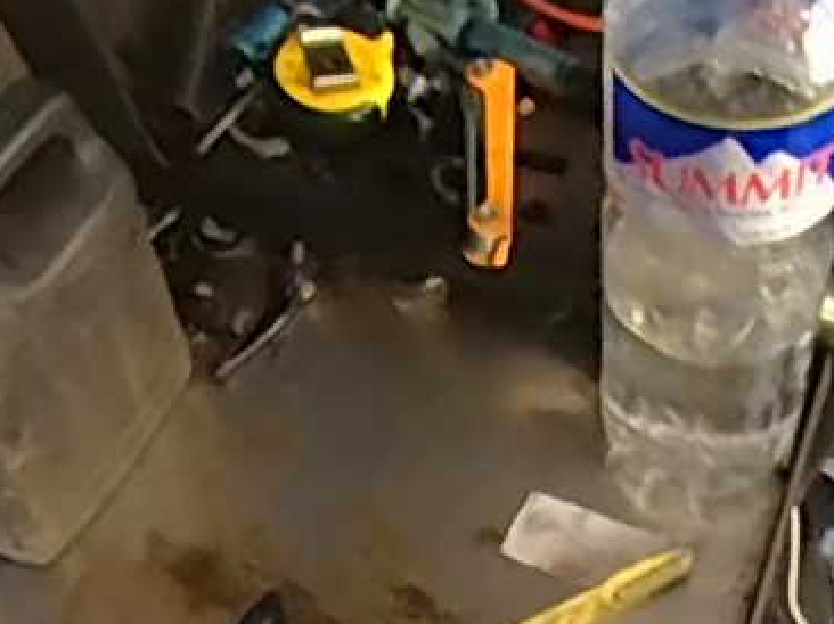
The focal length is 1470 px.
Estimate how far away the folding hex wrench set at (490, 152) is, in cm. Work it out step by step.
Edges: (492, 58), (491, 272)
Actual size ≈ 10.0 cm
Size in pixels = √((492 - 491)² + (272 - 58)²) = 214 px
Distance from the camera = focal length · actual size / size in pixels = 1470 · 10.0 / 214 = 68.7 cm
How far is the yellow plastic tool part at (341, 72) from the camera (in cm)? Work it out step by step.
Edges: (272, 72), (396, 72)
Actual size ≈ 6.0 cm
Size in pixels = 396 - 272 = 124 px
Distance from the camera = focal length · actual size / size in pixels = 1470 · 6.0 / 124 = 71.1 cm
